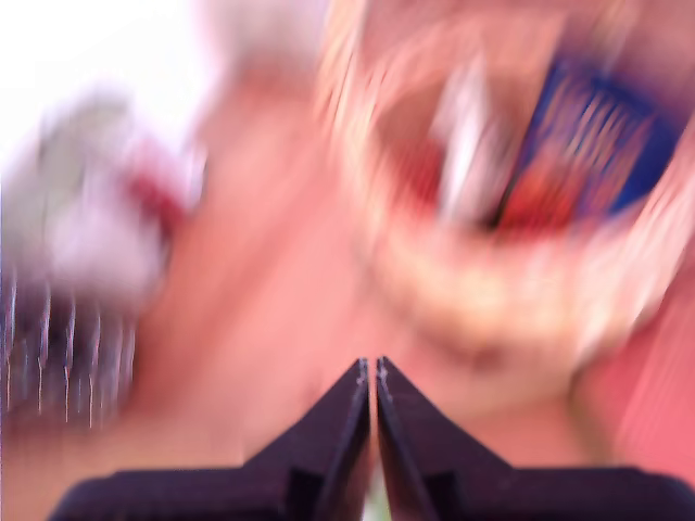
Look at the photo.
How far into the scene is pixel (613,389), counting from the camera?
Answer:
31.6 cm
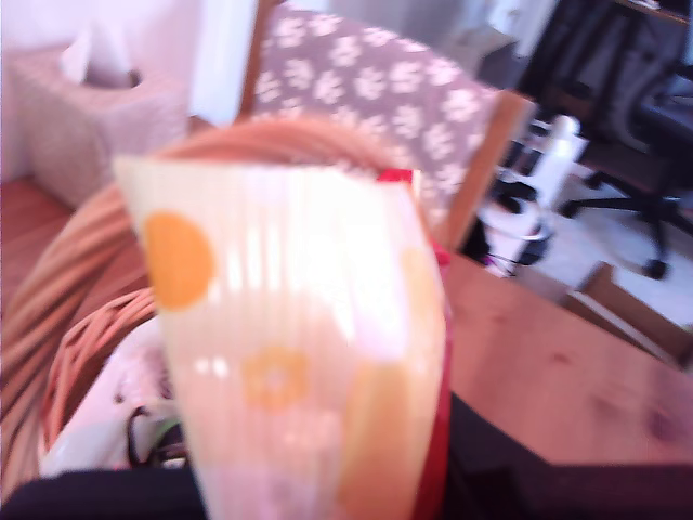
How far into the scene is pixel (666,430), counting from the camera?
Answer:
42.5 cm
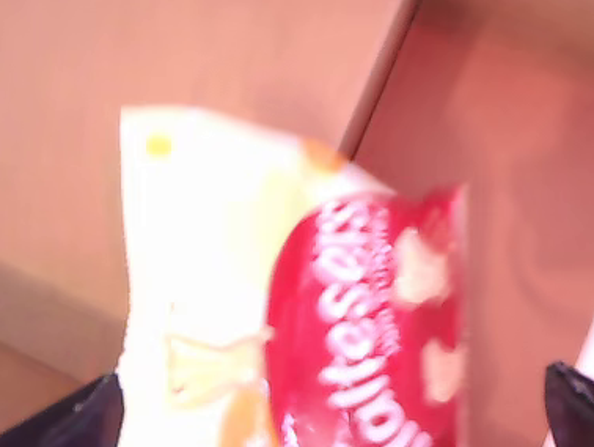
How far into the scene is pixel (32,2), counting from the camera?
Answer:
24.6 cm
